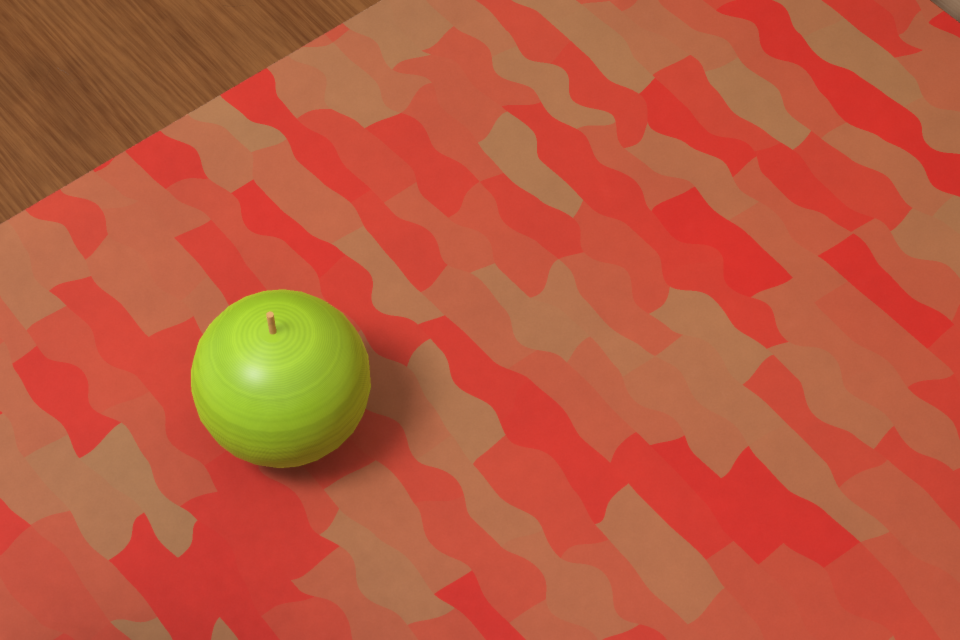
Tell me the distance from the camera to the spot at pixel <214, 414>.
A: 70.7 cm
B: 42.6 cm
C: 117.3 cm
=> A
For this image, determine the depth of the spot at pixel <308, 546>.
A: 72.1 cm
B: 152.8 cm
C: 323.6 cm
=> A
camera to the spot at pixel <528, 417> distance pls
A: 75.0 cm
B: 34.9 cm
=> A
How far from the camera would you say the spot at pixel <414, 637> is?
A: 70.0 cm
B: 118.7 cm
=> A
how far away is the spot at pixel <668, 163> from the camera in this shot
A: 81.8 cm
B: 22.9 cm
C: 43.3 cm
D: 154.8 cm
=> A
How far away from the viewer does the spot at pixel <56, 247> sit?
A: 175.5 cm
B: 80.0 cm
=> B
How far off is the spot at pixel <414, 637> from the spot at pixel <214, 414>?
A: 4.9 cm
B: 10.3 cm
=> B
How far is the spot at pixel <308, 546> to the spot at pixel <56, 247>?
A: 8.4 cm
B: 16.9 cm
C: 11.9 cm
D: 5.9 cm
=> B
